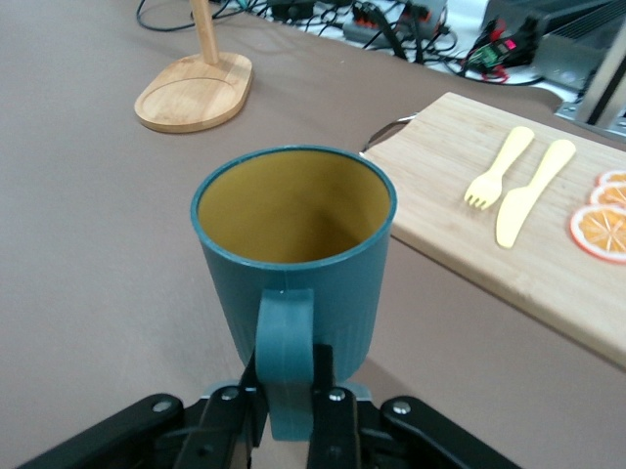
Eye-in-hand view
Input: Relative to where the cup is, is the handle farther from the lens or closer to it?
Output: closer
Input: To get the cup to the handle, which way does it have to go in the frame: down or up?
Output: down
Input: if the fingers only open to 0.29 inches, is the handle too wide for them?
Output: Yes.
